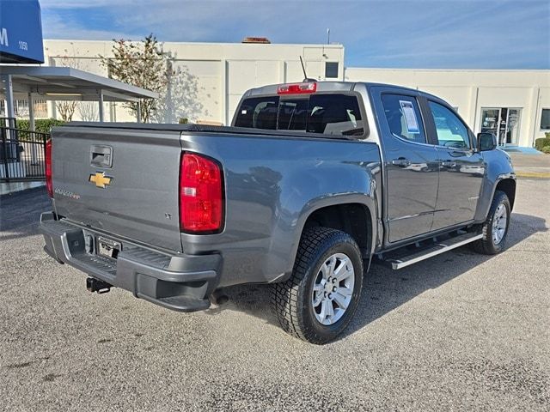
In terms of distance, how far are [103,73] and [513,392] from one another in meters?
28.1

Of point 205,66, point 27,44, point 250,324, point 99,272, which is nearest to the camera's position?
point 99,272

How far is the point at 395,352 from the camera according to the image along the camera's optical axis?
3424 millimetres

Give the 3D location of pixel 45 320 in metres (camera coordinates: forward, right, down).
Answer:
(3.83, -1.94, 0.97)

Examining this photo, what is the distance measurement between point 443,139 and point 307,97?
5.54 ft

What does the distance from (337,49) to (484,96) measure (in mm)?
10150

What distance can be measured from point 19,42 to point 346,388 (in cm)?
1244

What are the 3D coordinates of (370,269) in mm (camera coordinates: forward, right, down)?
(5398, 1142, 763)

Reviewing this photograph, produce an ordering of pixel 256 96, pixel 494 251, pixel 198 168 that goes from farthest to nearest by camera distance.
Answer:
1. pixel 494 251
2. pixel 256 96
3. pixel 198 168

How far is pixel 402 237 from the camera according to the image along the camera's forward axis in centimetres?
439

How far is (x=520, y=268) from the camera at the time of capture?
5.66 m

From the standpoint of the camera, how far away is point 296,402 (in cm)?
278

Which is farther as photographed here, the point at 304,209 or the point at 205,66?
the point at 205,66

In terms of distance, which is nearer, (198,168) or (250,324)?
(198,168)

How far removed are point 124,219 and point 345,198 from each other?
5.41ft

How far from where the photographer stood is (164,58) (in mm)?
26562

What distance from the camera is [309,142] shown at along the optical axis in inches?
128

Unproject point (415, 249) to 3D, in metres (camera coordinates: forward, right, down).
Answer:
(4.91, 1.52, 0.47)

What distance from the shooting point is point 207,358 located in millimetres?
3279

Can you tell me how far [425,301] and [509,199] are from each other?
3.05 m

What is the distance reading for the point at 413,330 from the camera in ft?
12.5

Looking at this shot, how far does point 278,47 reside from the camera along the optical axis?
26.9m

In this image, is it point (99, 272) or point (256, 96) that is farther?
point (256, 96)
